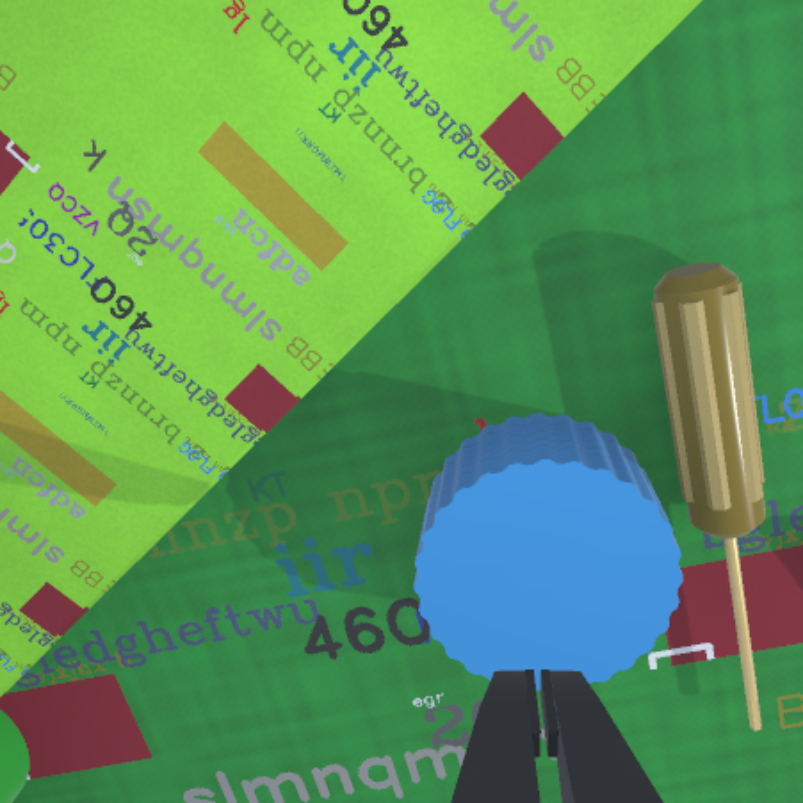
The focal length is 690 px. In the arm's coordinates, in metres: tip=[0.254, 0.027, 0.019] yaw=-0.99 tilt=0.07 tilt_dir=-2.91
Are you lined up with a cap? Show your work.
Cap: pixel (545, 552)
Where the gripper would land: (527, 554)
Error right in the picture ≈ 0.004 m
Error up in the picture ≈ -0.001 m
Picture right, in the arm's axes = (cos(yaw), sin(yaw)) = (cos(-0.99), sin(-0.99)) = (0.549, -0.836)
Picture up, in the arm's axes = (-sin(yaw), cos(yaw)) = (0.836, 0.549)
Move = error right · picture right + error up · picture up = 0.004 · (0.549, -0.836) + (-0.001) · (0.836, 0.549) = (0.001, -0.004) m
Goal = tip + move = (0.254, 0.027) + (0.001, -0.004) = (0.255, 0.023) m
Length of the move = √(0.001² + (-0.004)²) = 0.004 m
Lined up (within 0.02 m)? 0.004 < 0.02, so yes
